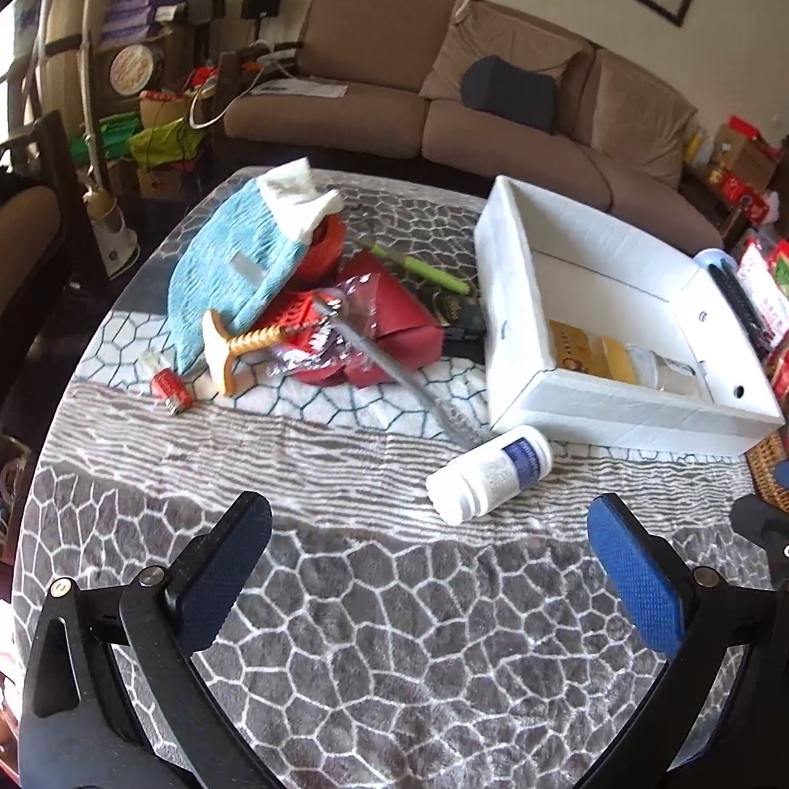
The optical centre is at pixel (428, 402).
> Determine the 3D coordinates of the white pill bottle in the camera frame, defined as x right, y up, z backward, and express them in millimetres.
(36, -64, -255)
